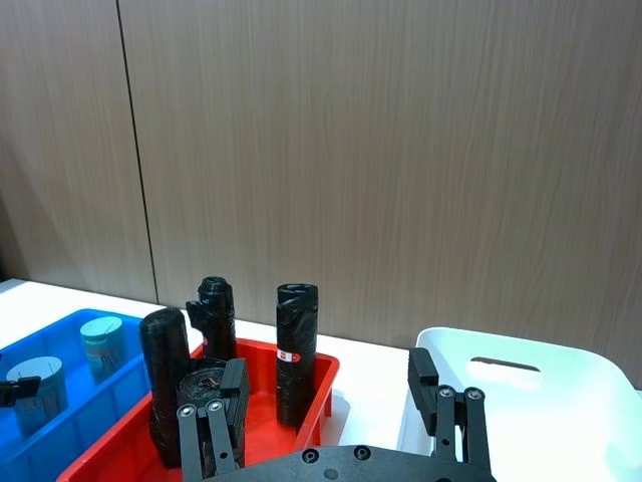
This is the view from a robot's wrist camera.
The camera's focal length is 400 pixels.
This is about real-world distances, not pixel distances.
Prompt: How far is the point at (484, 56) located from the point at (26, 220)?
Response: About 86.5 cm

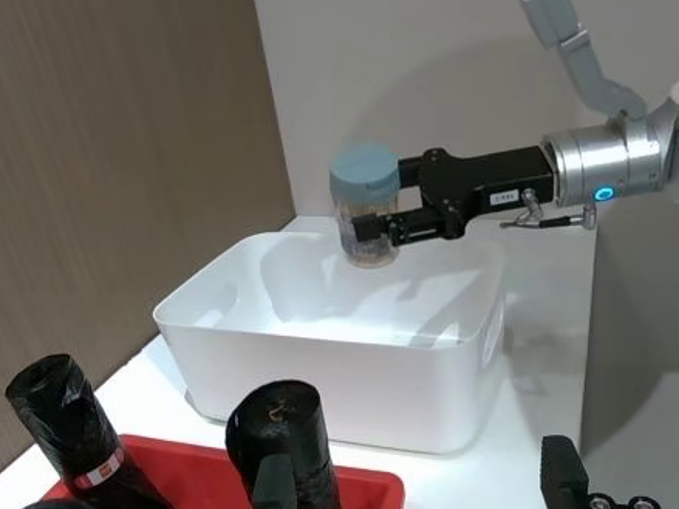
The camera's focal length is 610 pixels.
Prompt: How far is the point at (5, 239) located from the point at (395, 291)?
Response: About 37.8 cm

